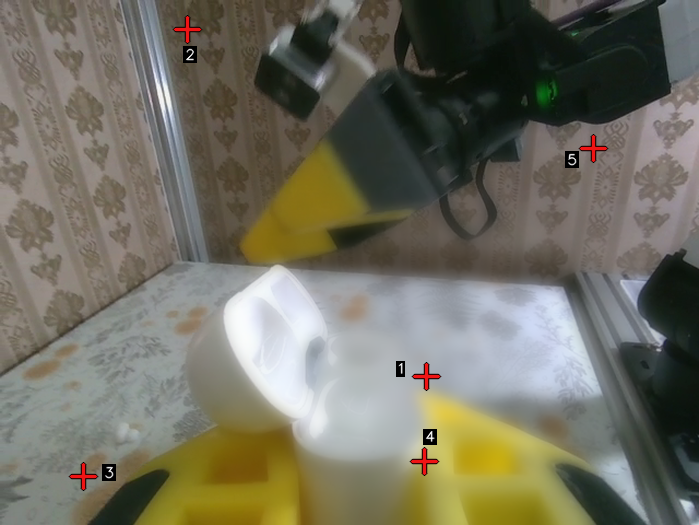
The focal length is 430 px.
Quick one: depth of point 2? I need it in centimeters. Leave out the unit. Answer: 71.6
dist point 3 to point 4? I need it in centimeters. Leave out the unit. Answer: 44.6
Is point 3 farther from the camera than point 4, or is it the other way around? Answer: point 3
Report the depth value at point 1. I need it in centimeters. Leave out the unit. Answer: 48.6
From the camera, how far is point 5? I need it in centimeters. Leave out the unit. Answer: 62.3
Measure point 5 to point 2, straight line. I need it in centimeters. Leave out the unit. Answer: 68.2
